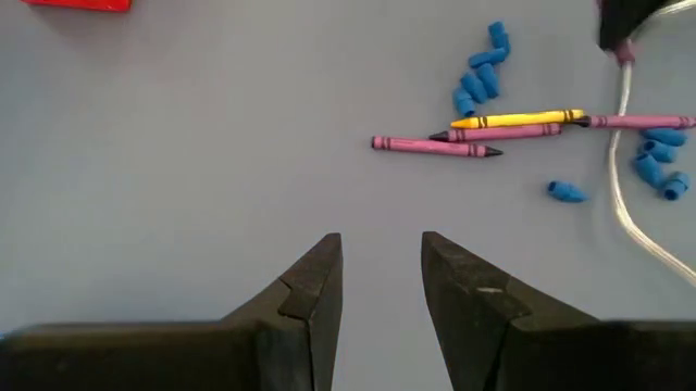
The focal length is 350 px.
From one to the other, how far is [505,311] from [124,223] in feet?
0.89

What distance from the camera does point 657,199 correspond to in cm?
24.0

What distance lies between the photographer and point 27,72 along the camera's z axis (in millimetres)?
279

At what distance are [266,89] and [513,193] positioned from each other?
0.638 ft

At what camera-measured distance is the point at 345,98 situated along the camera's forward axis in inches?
10.36

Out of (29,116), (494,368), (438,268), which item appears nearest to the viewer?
(494,368)

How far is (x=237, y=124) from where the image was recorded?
264mm

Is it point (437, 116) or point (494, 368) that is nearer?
point (494, 368)

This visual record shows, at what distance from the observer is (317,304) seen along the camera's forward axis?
0.06 meters

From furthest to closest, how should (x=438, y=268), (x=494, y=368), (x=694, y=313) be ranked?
(x=694, y=313)
(x=438, y=268)
(x=494, y=368)

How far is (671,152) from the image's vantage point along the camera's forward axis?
0.781 ft

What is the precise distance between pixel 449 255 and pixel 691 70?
299mm

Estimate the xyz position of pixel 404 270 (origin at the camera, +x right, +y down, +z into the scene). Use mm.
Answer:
(39, 52, 239)

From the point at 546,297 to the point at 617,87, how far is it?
0.27 meters

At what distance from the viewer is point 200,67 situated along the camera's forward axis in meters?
0.27

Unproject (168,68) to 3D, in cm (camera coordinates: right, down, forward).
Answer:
(-13.9, -9.8, 27.4)

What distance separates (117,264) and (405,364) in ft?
0.69

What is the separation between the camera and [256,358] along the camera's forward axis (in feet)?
0.12

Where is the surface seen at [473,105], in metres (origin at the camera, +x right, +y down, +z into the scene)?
(0.090, -0.062, 0.248)

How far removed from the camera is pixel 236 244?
0.25 m

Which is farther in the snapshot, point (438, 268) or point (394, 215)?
point (394, 215)

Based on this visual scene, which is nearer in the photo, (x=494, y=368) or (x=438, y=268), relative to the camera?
(x=494, y=368)

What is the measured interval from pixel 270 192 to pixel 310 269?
182 millimetres
